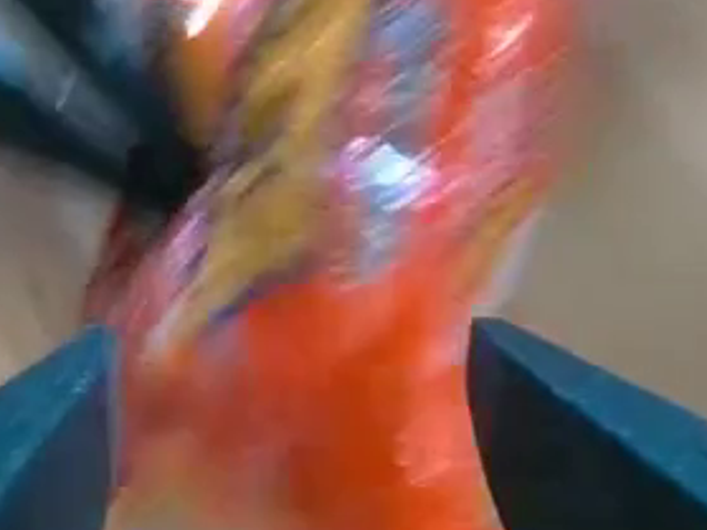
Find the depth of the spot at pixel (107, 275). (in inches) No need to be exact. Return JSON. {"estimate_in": 8}
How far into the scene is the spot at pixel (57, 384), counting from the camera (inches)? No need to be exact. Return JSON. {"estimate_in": 3}
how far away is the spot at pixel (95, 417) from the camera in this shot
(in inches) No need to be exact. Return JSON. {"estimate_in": 3}
